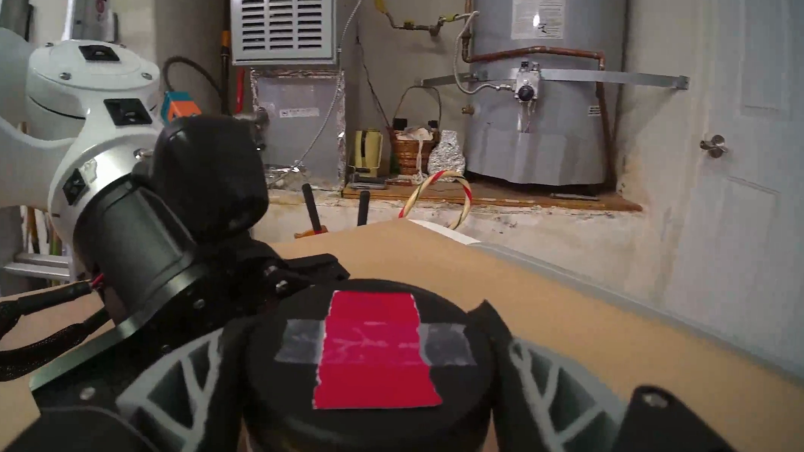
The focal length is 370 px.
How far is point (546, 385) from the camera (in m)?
0.083
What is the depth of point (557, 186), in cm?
135.4
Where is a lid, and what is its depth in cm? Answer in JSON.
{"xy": [367, 434], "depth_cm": 7.3}
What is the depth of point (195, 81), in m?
1.436
